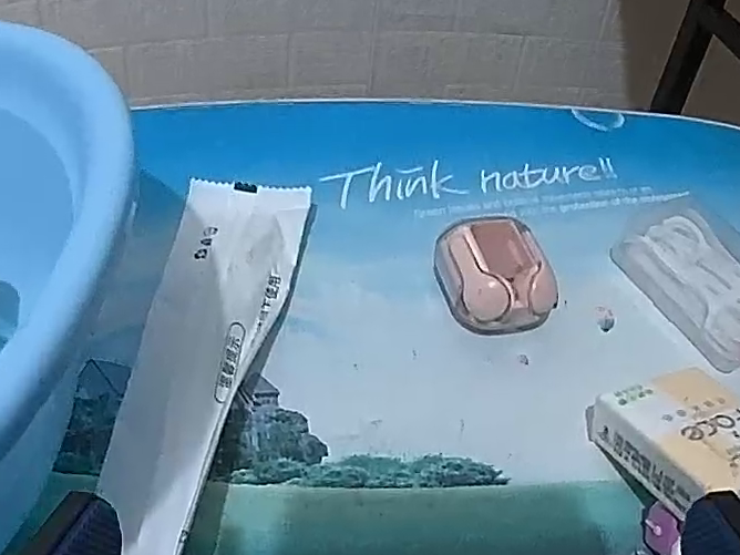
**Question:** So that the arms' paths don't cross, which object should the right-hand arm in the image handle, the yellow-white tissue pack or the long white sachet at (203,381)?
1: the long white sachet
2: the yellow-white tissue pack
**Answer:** 2

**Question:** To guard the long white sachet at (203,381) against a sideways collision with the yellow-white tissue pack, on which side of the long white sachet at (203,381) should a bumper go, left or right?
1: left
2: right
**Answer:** 2

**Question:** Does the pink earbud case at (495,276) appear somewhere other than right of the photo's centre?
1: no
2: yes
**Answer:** 1

